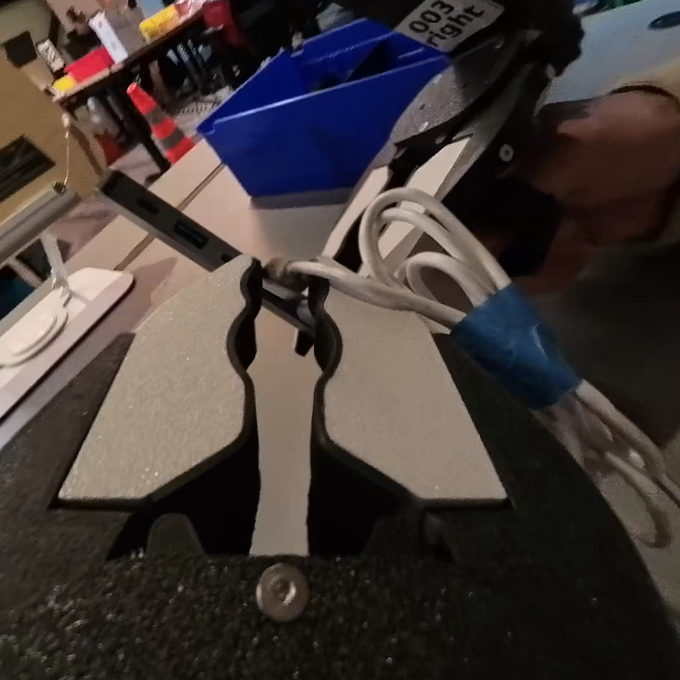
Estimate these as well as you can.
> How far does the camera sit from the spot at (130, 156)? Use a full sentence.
Measured from the camera, the spot at (130, 156) is 379.0 cm away.
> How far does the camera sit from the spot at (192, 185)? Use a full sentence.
Measured from the camera, the spot at (192, 185) is 61.2 cm away.
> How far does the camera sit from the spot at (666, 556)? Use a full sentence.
Measured from the camera, the spot at (666, 556) is 17.3 cm away.
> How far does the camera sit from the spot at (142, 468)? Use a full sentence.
Measured from the camera, the spot at (142, 468) is 6.6 cm away.
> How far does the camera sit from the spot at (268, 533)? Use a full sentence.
Measured from the camera, the spot at (268, 533) is 22.4 cm away.
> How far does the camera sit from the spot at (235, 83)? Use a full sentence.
Measured from the camera, the spot at (235, 83) is 317.8 cm away.
